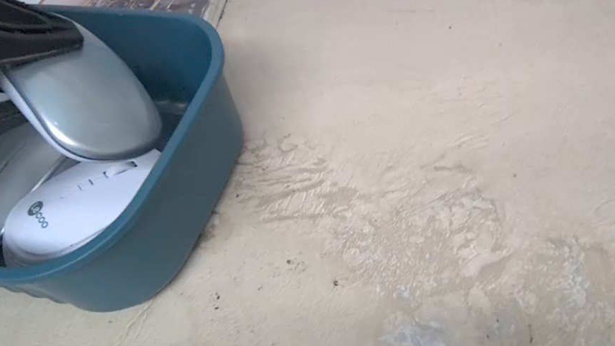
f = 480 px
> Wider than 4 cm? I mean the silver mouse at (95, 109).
Yep
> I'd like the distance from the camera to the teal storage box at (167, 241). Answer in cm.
The teal storage box at (167, 241) has a depth from the camera of 24.3 cm.
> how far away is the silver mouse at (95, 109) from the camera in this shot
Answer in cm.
The silver mouse at (95, 109) sits 23.6 cm from the camera.
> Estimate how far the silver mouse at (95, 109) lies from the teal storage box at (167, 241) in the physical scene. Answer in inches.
Measured in 3D, the distance from the teal storage box at (167, 241) to the silver mouse at (95, 109) is 2.8 in.
